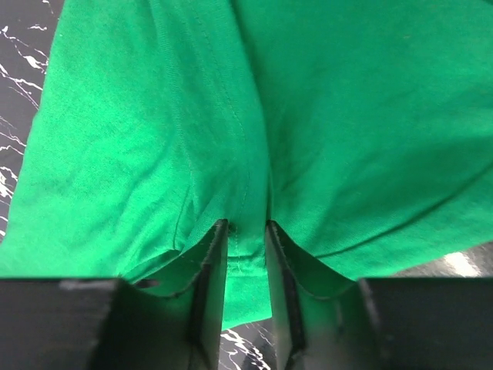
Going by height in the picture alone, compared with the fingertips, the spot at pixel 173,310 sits lower.
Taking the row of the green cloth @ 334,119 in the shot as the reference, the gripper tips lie below it.
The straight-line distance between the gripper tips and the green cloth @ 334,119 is 65 mm.
